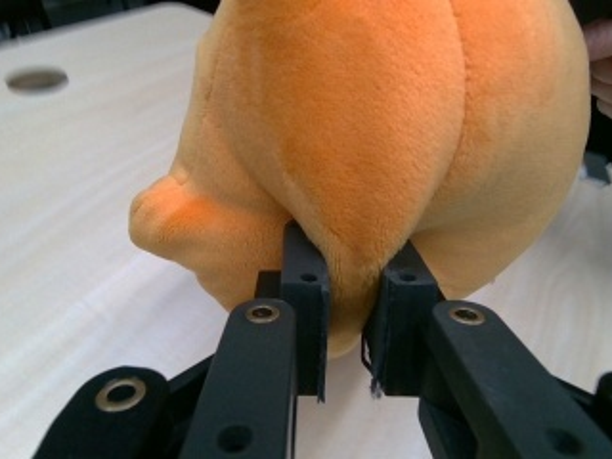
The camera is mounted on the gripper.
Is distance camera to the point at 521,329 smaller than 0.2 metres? No
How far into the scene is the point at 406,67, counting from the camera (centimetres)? 7.3 centimetres
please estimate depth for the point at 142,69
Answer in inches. 16.3 inches
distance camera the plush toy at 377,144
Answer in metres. 0.077 metres
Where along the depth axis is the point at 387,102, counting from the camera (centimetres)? 7.4 centimetres
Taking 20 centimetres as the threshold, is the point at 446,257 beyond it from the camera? No
